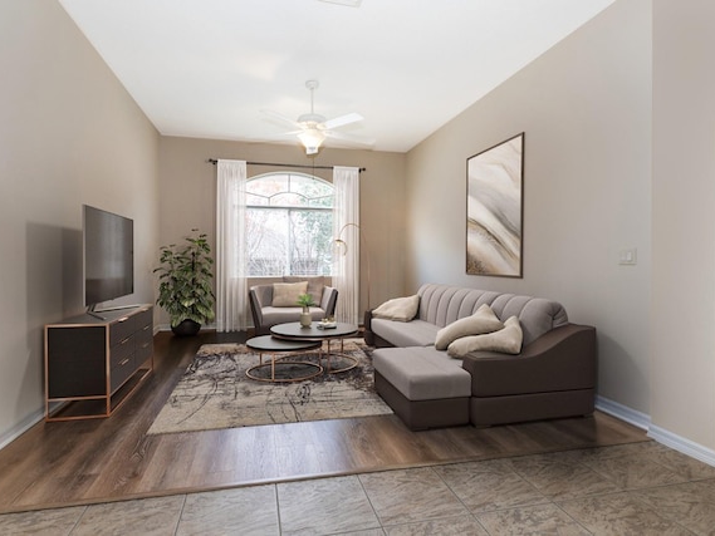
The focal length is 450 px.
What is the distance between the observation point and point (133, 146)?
216 inches

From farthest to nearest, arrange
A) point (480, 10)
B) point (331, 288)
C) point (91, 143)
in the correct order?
point (331, 288)
point (91, 143)
point (480, 10)

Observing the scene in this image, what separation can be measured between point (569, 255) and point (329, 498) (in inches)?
110

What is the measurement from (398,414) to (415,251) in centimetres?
439

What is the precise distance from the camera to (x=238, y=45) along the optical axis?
4.05 meters

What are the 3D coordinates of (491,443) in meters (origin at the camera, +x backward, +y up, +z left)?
(-2.77, -1.10, -0.84)

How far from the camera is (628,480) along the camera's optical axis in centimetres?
231

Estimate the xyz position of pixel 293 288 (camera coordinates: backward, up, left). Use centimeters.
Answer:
(-665, -30, 95)

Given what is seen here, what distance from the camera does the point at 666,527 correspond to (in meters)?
1.90

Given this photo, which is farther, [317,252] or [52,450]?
[317,252]

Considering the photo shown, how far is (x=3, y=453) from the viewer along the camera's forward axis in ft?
8.63

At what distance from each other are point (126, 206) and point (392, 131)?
3.73 meters

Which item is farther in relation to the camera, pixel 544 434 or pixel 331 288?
pixel 331 288

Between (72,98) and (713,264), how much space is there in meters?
4.67

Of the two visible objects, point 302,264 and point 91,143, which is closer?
point 91,143

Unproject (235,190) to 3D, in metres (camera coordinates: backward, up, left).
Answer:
(-7.09, 1.23, 1.93)

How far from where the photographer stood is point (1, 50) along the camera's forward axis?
268cm

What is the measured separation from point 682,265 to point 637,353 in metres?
0.75

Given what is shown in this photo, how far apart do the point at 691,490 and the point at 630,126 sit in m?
2.34

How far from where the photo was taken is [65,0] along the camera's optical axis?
339cm

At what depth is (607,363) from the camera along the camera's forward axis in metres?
3.35

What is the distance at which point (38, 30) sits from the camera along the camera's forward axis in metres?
3.10

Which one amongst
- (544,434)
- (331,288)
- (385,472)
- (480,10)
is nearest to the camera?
(385,472)
